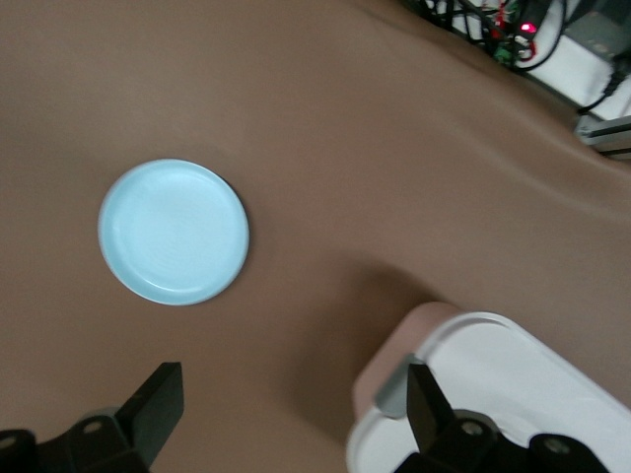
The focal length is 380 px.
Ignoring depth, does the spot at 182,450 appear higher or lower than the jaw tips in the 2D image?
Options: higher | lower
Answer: lower
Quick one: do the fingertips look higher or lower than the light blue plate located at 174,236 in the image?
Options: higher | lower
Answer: lower
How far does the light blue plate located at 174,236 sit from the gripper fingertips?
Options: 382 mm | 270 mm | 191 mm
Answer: 382 mm
